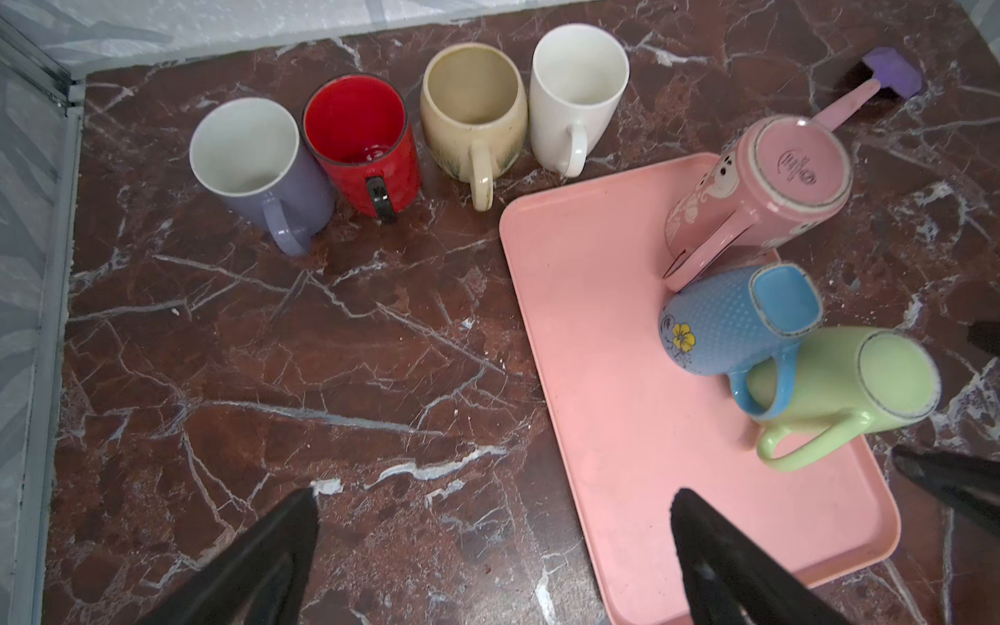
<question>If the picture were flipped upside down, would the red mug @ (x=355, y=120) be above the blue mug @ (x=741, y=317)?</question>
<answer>No.</answer>
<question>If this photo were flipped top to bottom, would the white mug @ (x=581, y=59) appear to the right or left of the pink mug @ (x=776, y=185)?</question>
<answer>Left.</answer>
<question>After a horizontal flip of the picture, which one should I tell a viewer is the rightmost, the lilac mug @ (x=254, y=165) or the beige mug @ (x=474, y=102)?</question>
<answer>The lilac mug.</answer>
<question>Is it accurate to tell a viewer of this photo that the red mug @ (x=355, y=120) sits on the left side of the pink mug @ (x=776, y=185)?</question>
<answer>Yes.</answer>
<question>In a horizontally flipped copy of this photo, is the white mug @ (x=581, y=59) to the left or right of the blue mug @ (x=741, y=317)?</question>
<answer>Right.</answer>
